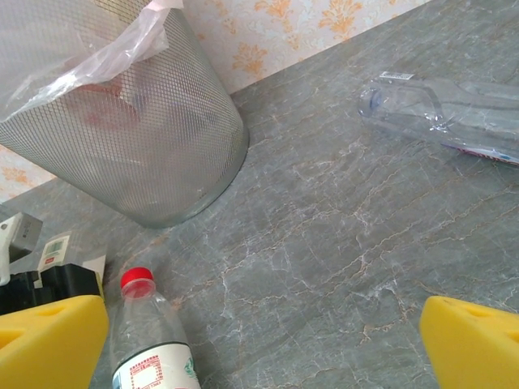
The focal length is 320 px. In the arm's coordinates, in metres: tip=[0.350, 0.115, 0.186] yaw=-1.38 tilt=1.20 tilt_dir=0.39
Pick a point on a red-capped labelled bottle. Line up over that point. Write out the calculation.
Red-capped labelled bottle: pixel (150, 340)
Spot straight below the gripper: below the picture
Gap right in the picture ≈ -0.162 m
Gap up in the picture ≈ 0.037 m
Picture right, in the arm's axes = (cos(yaw), sin(yaw)) = (cos(-1.38), sin(-1.38)) = (0.190, -0.982)
Picture up, in the arm's axes = (-sin(yaw), cos(yaw)) = (0.982, 0.190)
Move = gap right · picture right + gap up · picture up = -0.162 · (0.190, -0.982) + 0.037 · (0.982, 0.190) = (0.006, 0.166) m
Goal = tip + move = (0.350, 0.115) + (0.006, 0.166) = (0.356, 0.281) m
Distance to move = √(0.006² + 0.166²) = 0.166 m
Lined up before the move (within 0.02 m)? 0.166 ≥ 0.02, so no
